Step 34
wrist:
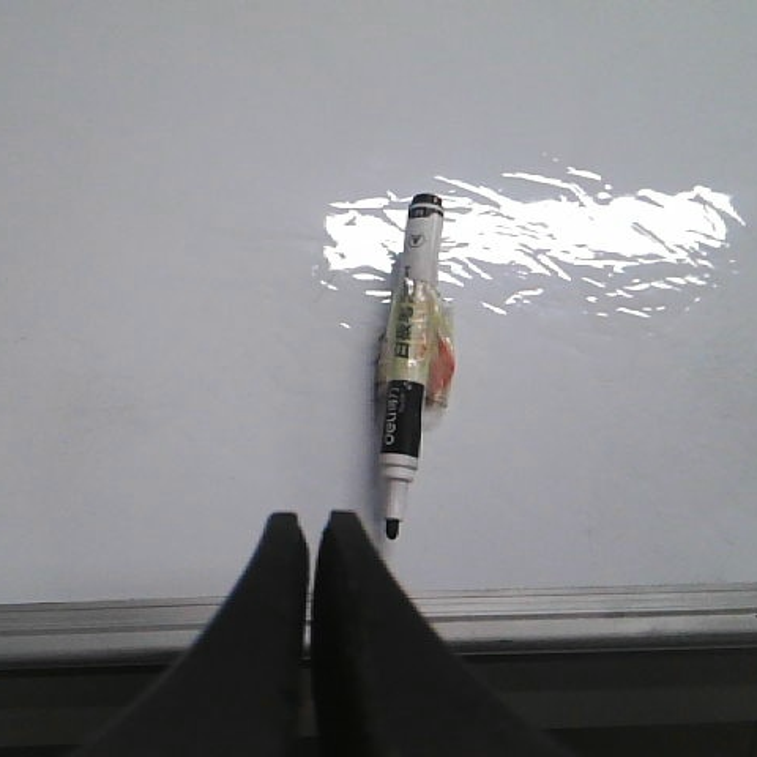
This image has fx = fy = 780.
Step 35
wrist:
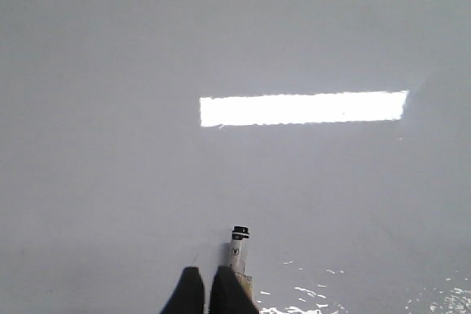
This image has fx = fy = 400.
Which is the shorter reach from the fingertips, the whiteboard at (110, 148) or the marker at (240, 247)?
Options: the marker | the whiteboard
the marker
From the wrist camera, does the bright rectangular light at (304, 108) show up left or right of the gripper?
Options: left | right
right
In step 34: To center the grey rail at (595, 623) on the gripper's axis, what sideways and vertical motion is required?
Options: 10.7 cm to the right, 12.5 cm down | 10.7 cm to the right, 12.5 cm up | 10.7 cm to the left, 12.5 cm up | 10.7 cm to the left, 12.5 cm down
10.7 cm to the right, 12.5 cm down
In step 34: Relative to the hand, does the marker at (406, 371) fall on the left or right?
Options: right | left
right
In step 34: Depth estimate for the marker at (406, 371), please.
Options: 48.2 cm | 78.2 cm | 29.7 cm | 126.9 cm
29.7 cm
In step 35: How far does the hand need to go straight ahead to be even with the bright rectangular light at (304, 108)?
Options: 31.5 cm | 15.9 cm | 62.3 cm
31.5 cm
